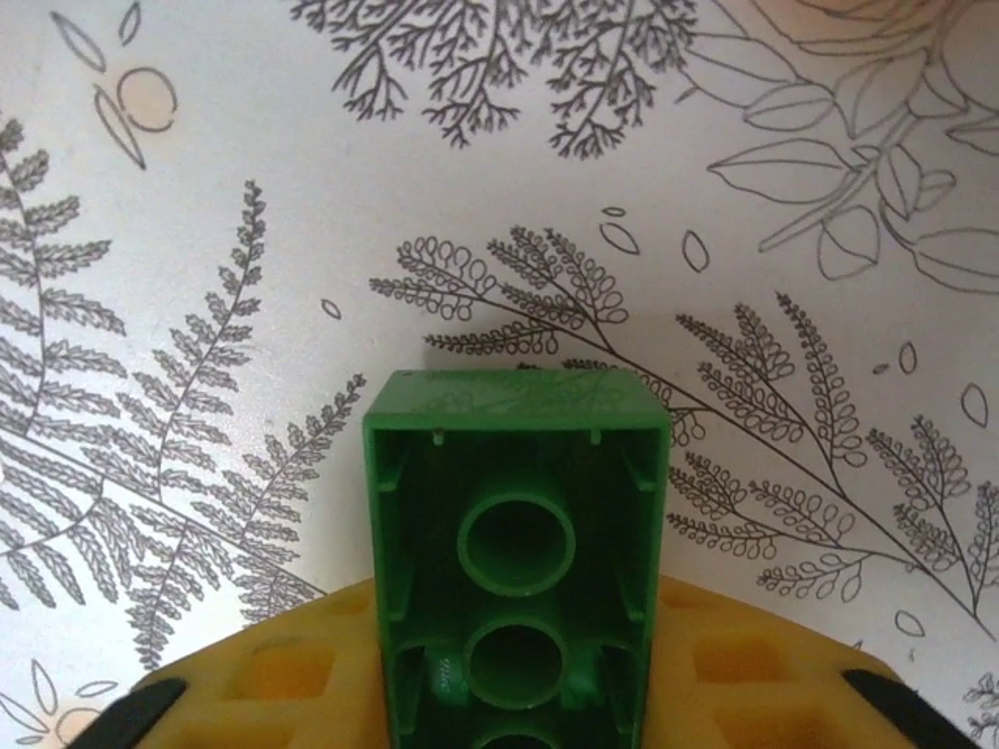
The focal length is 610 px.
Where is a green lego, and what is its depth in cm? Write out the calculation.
Pixel: (519, 482)
Opposite edges: (375, 559), (657, 559)
Size in pixels = 657 − 375 = 282 px
Physical size ≈ 3.1 cm
Distance from the camera = focal length × physical size / size in pixels = 610 × 3.1 / 282 = 6.7 cm
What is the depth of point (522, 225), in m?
0.080
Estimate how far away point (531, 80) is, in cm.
7.5
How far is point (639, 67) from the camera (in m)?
0.075
